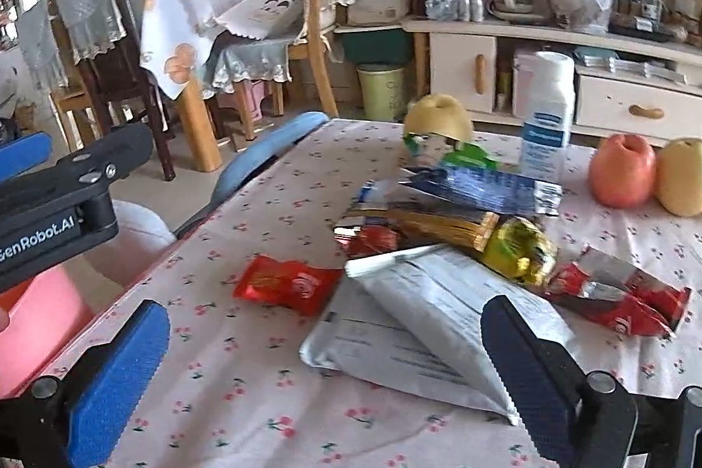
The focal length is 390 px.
As the camera sees it, on which side, left or right, is the long red torn wrapper at pixel (624, 301) free to be touched without a sideways swipe also catching the small red foil snack wrapper at pixel (288, 285)?
Options: right | left
right
A curtain is lowered over the photo from its top edge. Which of the long red torn wrapper at pixel (624, 301) or the white bottle at pixel (545, 116) gets covered first?
Options: the white bottle | the long red torn wrapper
the white bottle
If someone behind the camera can't find the long red torn wrapper at pixel (624, 301), should I say check to the right or left of the small red foil snack wrapper at pixel (288, 285)?
Options: right | left
right
If someone wrongly assumed the long red torn wrapper at pixel (624, 301) and the white bottle at pixel (545, 116) were equally far from the camera, would they overestimate or underestimate how big the white bottle at pixel (545, 116) is compared with the long red torn wrapper at pixel (624, 301)?
Options: overestimate | underestimate
underestimate
Is the blue foil wrapper at pixel (484, 187)'s pixel x-coordinate less than half the image width?
Options: no | yes
no
